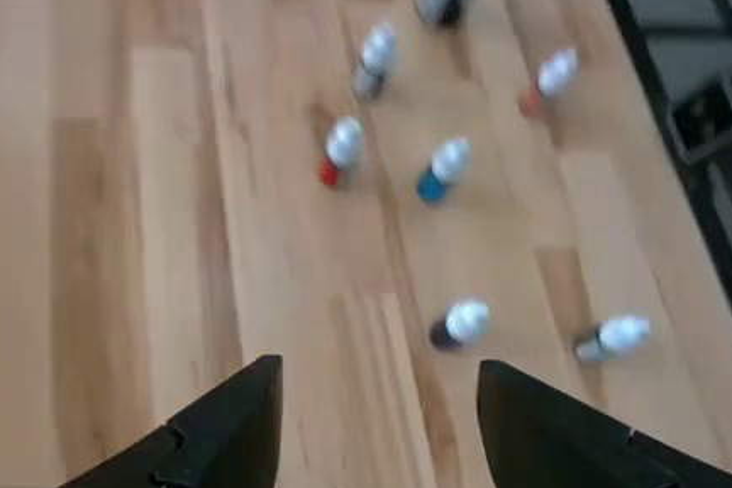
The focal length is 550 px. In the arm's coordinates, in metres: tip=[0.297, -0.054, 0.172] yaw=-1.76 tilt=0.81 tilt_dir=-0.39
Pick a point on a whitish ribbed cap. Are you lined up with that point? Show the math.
Whitish ribbed cap: pixel (346, 134)
Going straight down, the gripper lands at: (295, 479)
Offset right in the picture ≈ 0.015 m
Offset up in the picture ≈ 0.163 m
Picture right, in the arm's axes = (cos(yaw), sin(yaw)) = (cos(-1.76), sin(-1.76)) = (-0.188, -0.982)
Picture up, in the arm's axes = (-sin(yaw), cos(yaw)) = (0.982, -0.188)
Move = offset right × picture right + offset up × picture up = 0.015 × (-0.188, -0.982) + 0.163 × (0.982, -0.188) = (0.157, -0.045) m
Goal = tip + move = (0.297, -0.054) + (0.157, -0.045) = (0.454, -0.099) m
Distance to move = √(0.157² + (-0.045)²) = 0.163 m
Lined up (within 0.02 m)? 0.163 ≥ 0.02, so no
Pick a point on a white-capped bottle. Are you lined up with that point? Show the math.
White-capped bottle: pixel (621, 334)
Going straight down, the gripper lands at: (295, 479)
Offset right in the picture ≈ 0.164 m
Offset up in the picture ≈ 0.071 m
Picture right, in the arm's axes = (cos(yaw), sin(yaw)) = (cos(-1.76), sin(-1.76)) = (-0.188, -0.982)
Picture up, in the arm's axes = (-sin(yaw), cos(yaw)) = (0.982, -0.188)
Move = offset right × picture right + offset up × picture up = 0.164 × (-0.188, -0.982) + 0.071 × (0.982, -0.188) = (0.039, -0.174) m
Goal = tip + move = (0.297, -0.054) + (0.039, -0.174) = (0.336, -0.228) m
Distance to move = √(0.039² + (-0.174)²) = 0.178 m
Lined up (within 0.02 m)? 0.178 ≥ 0.02, so no
